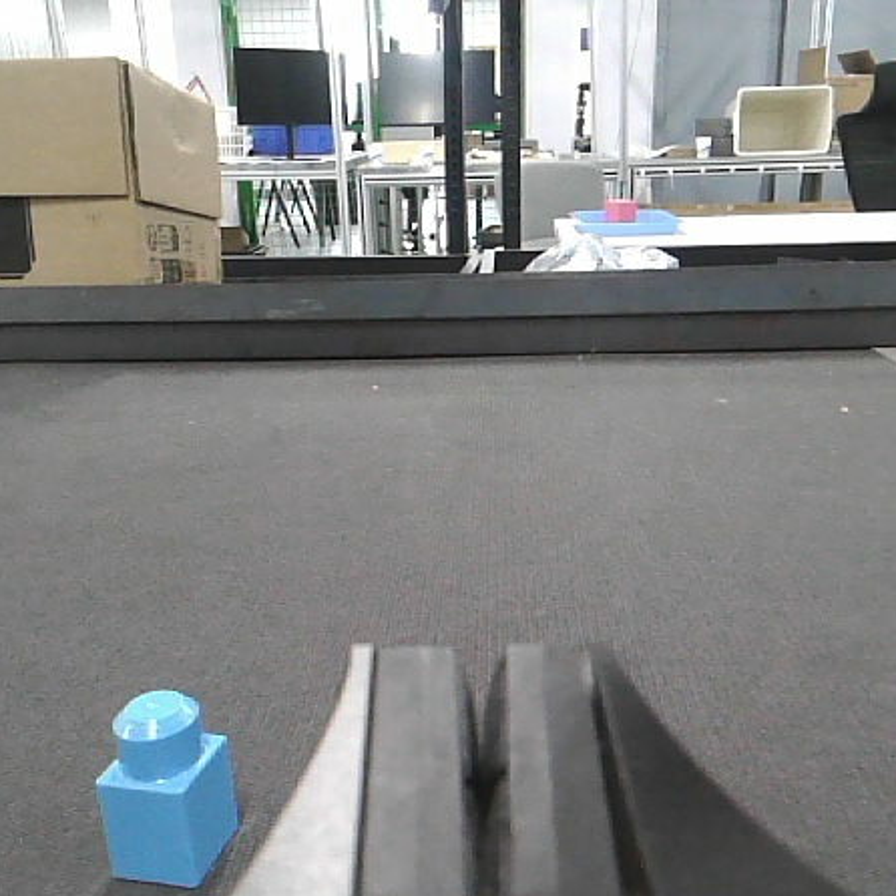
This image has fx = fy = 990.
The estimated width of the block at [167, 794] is 4.6 cm.
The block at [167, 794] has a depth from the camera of 31.8 cm.
